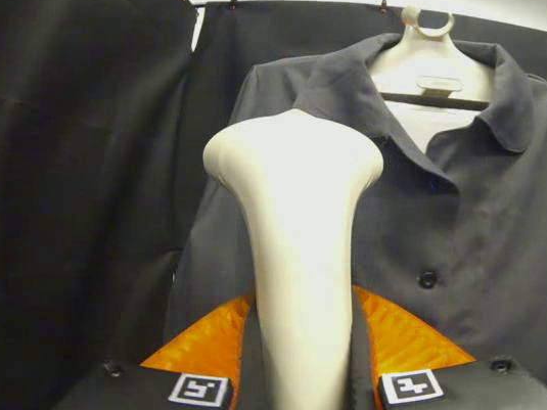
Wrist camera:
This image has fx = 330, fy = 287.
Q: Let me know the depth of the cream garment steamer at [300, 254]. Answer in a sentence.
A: From the viewpoint of this photo, the cream garment steamer at [300, 254] is 12.1 cm away.
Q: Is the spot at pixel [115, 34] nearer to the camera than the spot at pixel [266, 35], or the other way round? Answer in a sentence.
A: Checking the spot at pixel [266, 35] against the spot at pixel [115, 34], the one with less depth is the spot at pixel [115, 34].
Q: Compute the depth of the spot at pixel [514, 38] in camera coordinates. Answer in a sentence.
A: The camera is separated from the spot at pixel [514, 38] by 88.2 cm.
